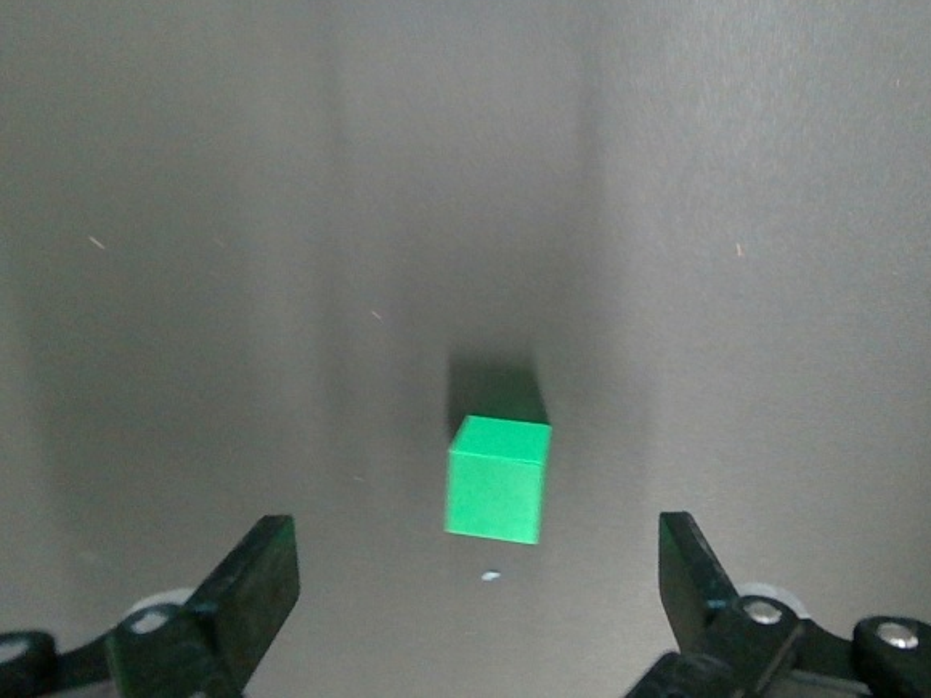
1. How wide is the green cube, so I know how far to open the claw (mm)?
34
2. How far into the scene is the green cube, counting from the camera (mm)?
227
